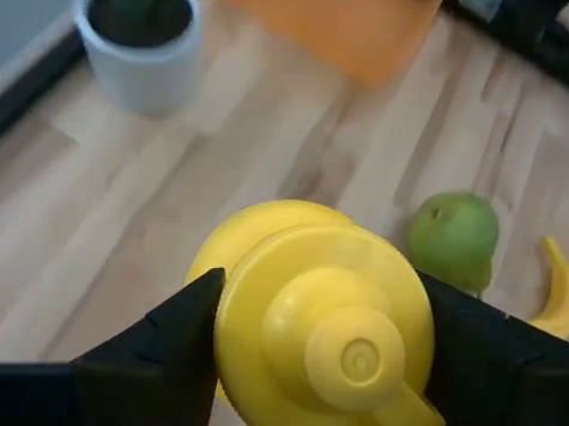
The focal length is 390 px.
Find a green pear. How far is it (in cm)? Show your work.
Location: (452, 239)
Endpoints: (415, 217), (492, 254)
Span in pixels = sqrt((492 - 415)^2 + (254 - 217)^2) = 85 px
Actual span ≈ 6.9 cm
Depth = focal length * actual span / span in pixels = 390 * 6.9 / 85 = 31.7 cm
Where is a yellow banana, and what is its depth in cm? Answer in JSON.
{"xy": [558, 320], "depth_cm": 34.5}
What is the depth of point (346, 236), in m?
0.081
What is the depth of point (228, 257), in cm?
11.2
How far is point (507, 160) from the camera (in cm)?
43.4
